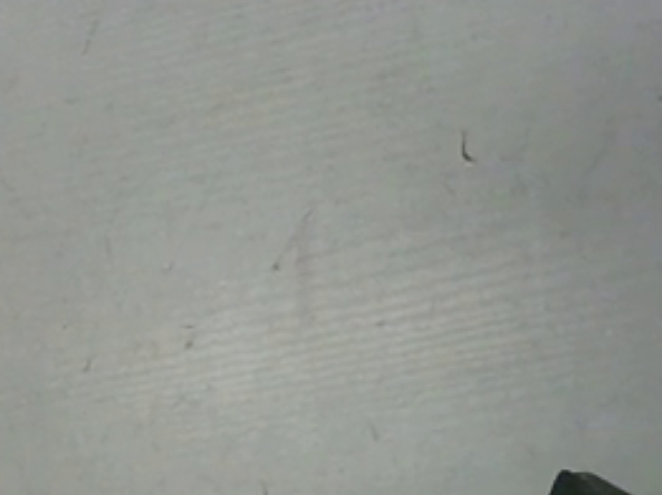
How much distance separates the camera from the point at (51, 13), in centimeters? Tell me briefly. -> About 33.6cm.
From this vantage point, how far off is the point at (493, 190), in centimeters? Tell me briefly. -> It's about 28.9cm away.
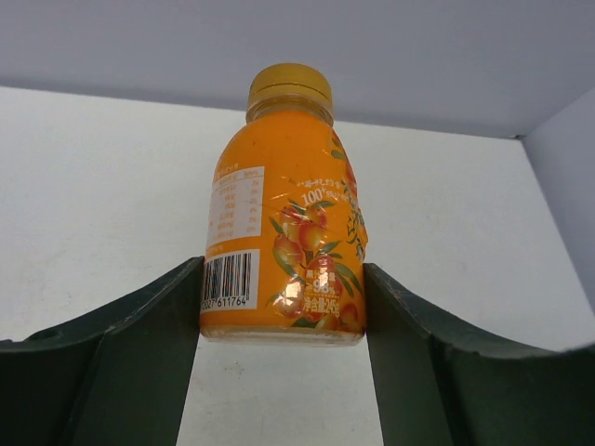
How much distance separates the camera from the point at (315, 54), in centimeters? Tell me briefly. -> About 45.8cm.
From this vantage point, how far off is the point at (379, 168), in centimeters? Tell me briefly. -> It's about 56.6cm away.
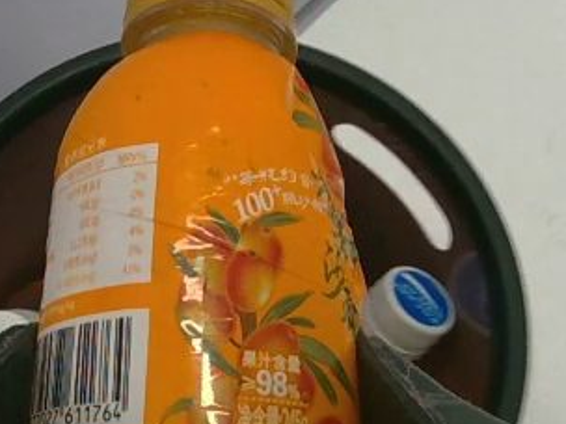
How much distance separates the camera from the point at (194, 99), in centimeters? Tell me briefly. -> About 13.7cm.
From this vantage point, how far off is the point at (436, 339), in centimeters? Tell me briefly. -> It's about 25.4cm away.
